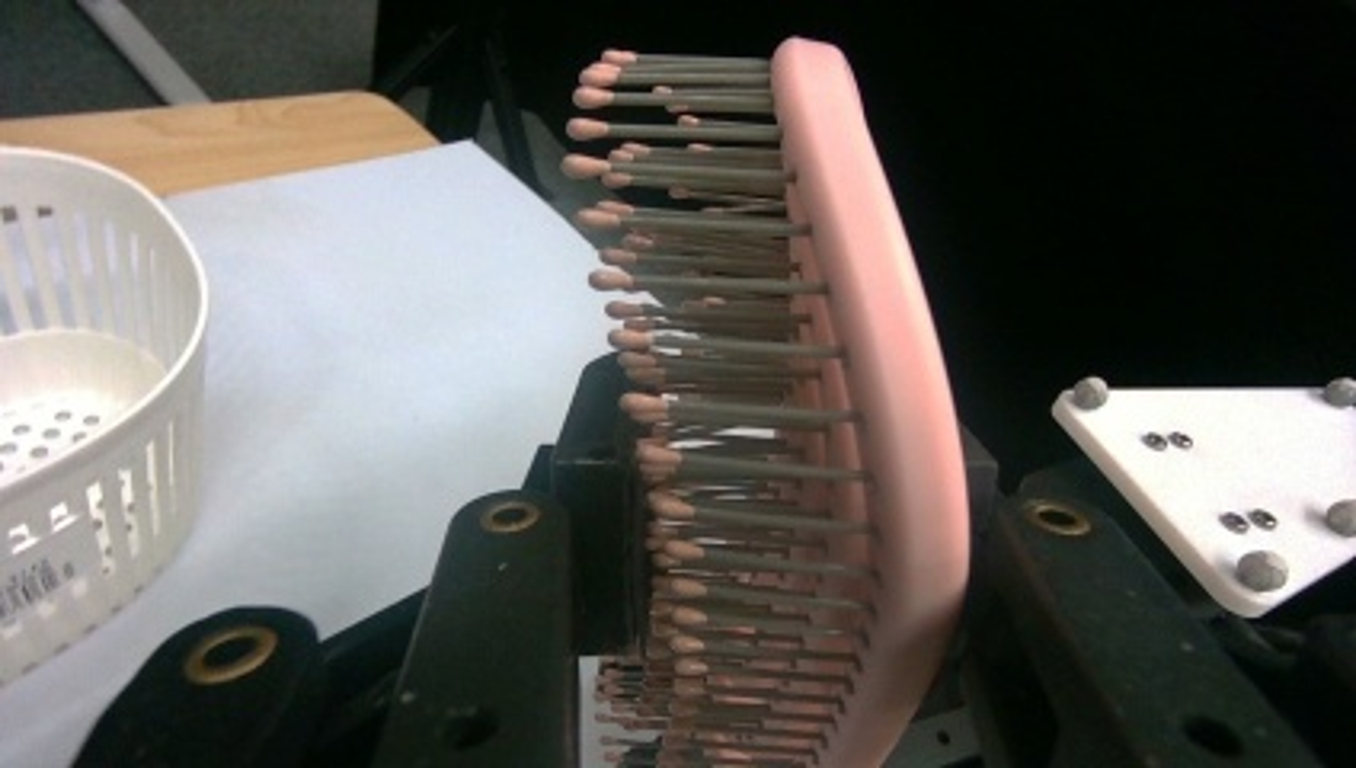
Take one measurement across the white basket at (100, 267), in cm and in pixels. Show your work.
True size ~ 13.8 cm
Opposite edges: (103, 168), (103, 619)
Size in the image = 619 - 168 = 451 px
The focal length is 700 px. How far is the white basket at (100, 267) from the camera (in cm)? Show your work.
Distance from the camera = focal length * true size / size in the image = 700 * 13.8 / 451 = 21.4 cm
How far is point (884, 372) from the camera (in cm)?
6.8
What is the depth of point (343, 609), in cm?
25.3
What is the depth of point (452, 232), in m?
0.418
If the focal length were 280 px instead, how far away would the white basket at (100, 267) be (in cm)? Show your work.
Distance from the camera = focal length * true size / size in the image = 280 * 13.8 / 451 = 8.6 cm
